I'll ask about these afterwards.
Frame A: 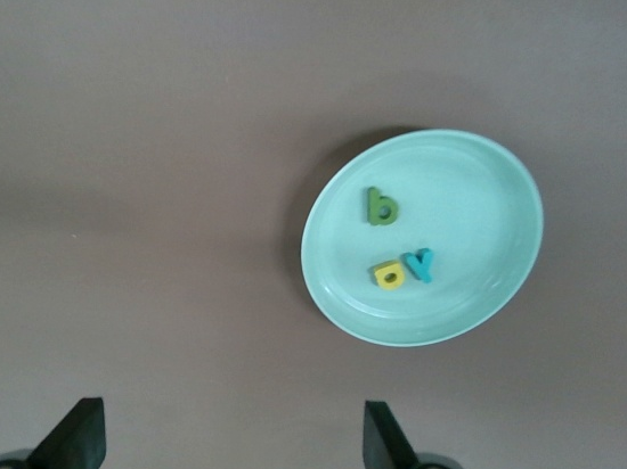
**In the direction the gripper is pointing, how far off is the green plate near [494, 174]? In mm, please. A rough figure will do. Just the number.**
198

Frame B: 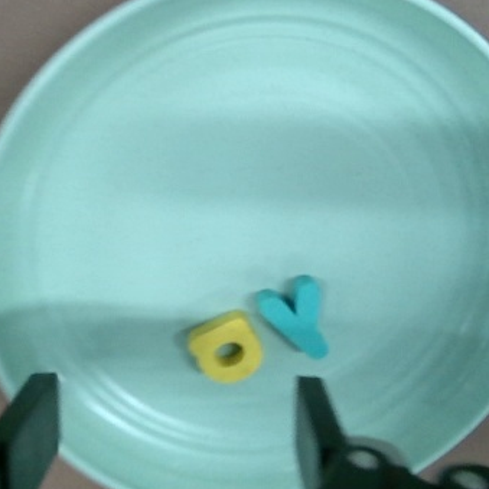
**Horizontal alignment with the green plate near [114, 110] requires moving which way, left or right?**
left

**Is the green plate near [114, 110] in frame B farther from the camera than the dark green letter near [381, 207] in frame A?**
No.

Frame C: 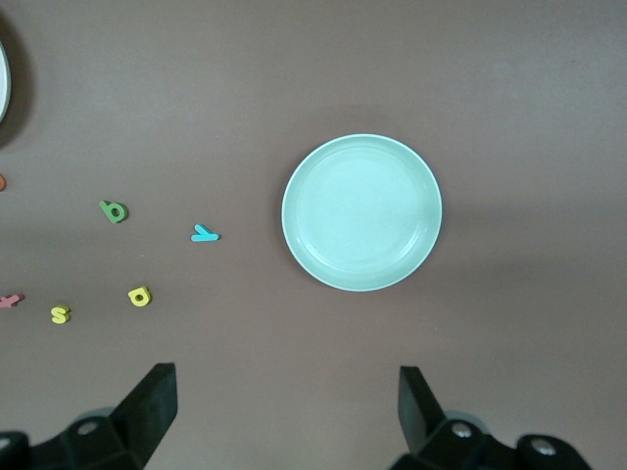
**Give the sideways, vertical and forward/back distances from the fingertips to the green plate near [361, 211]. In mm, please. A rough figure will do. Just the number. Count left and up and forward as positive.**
-73, 53, 333

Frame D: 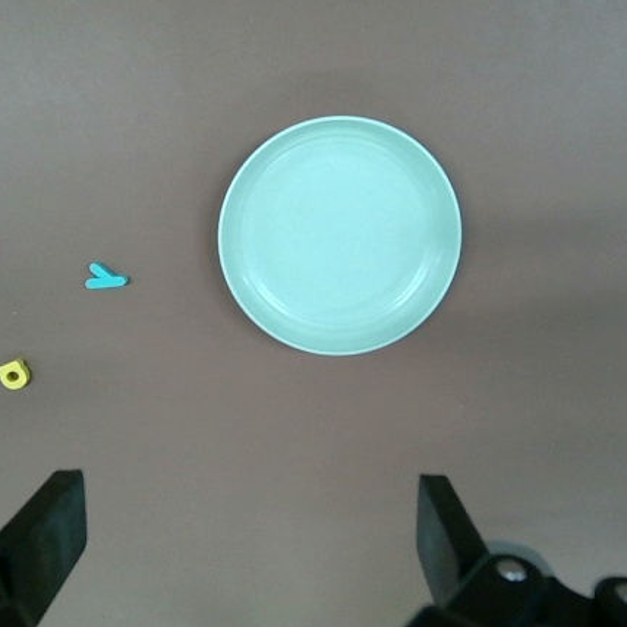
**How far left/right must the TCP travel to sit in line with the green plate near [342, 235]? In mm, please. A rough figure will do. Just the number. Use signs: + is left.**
-55

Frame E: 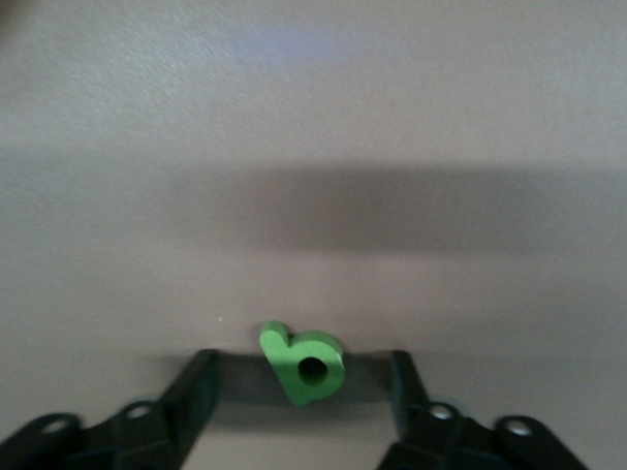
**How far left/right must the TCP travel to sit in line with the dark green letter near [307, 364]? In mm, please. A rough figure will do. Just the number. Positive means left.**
-1

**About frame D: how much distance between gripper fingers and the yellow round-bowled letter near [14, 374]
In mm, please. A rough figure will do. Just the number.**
436

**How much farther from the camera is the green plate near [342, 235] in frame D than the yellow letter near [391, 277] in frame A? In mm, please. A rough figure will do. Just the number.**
81

